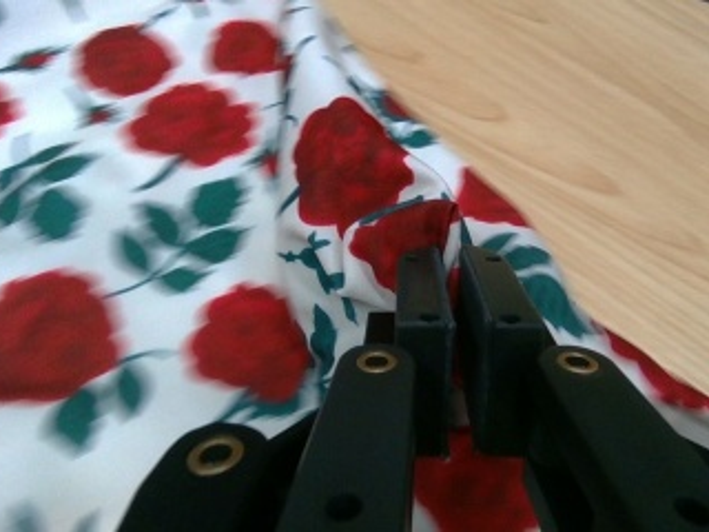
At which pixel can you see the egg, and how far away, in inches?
Not in frame

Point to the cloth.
<220, 134>

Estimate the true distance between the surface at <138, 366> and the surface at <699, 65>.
9.9 inches

